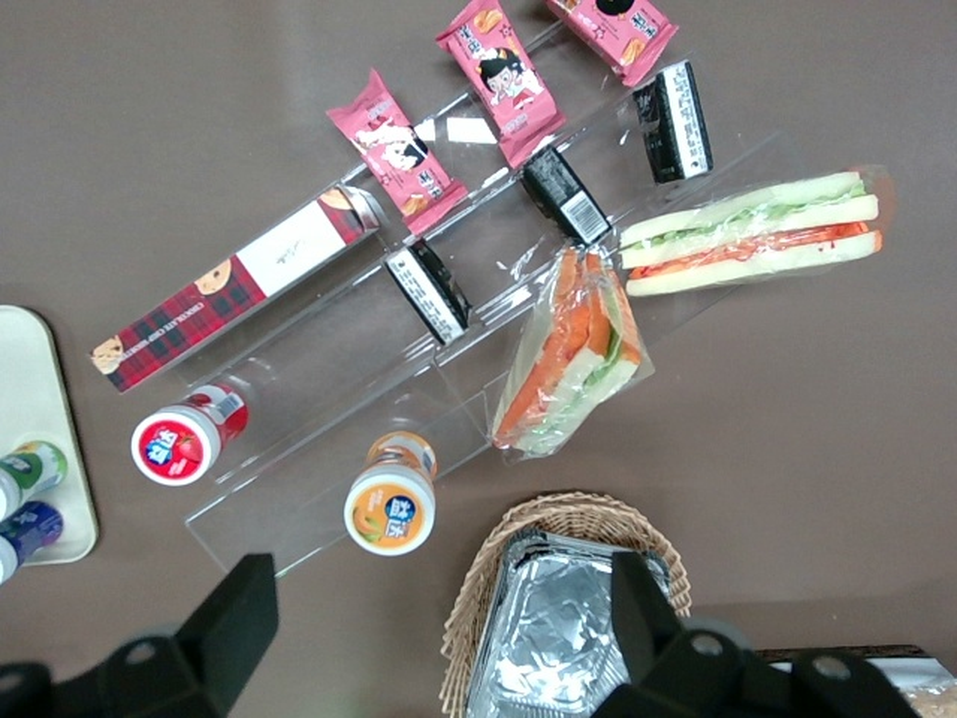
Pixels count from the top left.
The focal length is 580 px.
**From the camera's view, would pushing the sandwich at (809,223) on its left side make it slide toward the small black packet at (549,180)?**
No

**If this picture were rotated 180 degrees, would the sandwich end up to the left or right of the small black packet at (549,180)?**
Left

